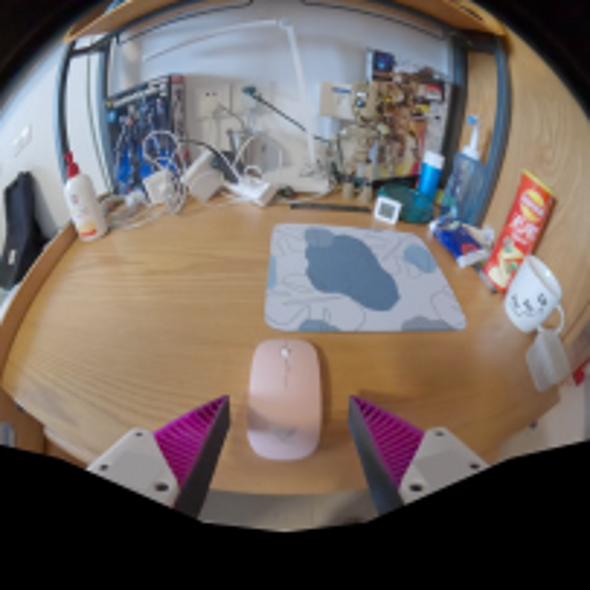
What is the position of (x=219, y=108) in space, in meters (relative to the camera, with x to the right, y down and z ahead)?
(-0.172, -0.440, 0.457)

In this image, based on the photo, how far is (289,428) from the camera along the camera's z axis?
0.178 m

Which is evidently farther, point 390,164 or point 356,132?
point 390,164

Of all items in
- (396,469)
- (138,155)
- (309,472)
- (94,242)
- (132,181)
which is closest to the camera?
(396,469)

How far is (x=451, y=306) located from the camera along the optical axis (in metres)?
0.301

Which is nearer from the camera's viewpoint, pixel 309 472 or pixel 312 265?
pixel 309 472

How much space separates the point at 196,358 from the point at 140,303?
12.3 centimetres

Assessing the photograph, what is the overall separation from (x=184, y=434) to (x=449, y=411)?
0.783 ft

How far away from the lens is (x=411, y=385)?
0.740 feet

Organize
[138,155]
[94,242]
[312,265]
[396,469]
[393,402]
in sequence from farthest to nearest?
[138,155]
[94,242]
[312,265]
[393,402]
[396,469]

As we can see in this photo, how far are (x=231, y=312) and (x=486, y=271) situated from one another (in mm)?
413

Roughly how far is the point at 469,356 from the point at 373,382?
0.448 feet

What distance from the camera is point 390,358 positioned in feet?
0.812

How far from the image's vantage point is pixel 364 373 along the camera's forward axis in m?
0.236

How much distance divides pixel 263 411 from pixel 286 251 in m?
0.235

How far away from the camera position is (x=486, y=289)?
33.1 centimetres

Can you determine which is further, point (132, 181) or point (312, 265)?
point (132, 181)

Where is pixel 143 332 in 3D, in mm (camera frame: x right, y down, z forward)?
(-176, 43, 257)

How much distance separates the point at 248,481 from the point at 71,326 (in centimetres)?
31.5

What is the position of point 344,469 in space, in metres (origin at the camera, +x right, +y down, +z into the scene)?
(0.042, 0.143, 0.170)

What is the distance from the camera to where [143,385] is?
0.698 ft

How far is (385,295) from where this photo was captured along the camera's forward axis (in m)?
0.310

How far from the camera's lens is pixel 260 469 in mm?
169
